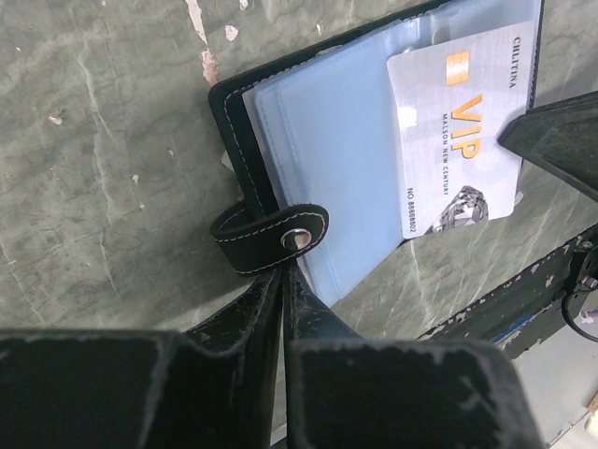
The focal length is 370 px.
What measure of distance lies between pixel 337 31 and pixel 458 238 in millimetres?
141

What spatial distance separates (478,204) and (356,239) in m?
0.065

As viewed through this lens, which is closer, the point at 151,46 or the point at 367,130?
the point at 151,46

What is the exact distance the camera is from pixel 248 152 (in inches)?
4.50

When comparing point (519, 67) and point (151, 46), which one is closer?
point (151, 46)

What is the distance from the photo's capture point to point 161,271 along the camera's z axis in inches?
5.10

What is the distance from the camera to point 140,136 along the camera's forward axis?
0.353ft

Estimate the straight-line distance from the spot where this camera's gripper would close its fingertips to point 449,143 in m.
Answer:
0.082

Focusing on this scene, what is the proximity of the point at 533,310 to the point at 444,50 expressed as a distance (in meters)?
0.274

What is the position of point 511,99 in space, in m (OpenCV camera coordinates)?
(0.084, -0.050, 0.143)

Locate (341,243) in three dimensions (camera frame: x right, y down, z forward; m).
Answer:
(0.018, 0.007, 0.151)

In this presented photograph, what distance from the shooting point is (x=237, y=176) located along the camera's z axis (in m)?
0.118

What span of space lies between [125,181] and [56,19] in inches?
1.71

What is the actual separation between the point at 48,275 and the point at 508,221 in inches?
9.71

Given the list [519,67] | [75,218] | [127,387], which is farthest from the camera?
[519,67]

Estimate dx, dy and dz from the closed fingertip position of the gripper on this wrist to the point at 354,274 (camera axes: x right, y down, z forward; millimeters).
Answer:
(24, 2, 13)

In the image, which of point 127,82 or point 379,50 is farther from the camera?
point 379,50

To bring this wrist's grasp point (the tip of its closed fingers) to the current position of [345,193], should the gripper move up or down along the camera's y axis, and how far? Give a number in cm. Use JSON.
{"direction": "up", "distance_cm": 3.2}

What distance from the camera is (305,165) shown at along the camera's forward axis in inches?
4.98

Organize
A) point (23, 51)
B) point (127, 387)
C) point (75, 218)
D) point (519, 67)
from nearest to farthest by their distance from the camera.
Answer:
point (127, 387) < point (23, 51) < point (75, 218) < point (519, 67)

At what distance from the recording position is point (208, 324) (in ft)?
0.280

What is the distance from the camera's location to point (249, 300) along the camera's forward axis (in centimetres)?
10.1

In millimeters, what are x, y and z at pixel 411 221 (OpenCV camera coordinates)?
(53, -3, 171)

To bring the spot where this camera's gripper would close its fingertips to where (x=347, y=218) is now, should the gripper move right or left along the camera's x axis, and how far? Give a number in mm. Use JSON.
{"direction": "right", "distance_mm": 19}

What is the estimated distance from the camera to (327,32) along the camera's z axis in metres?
0.122

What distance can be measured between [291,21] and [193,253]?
0.085 m

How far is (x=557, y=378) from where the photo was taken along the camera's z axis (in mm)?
466
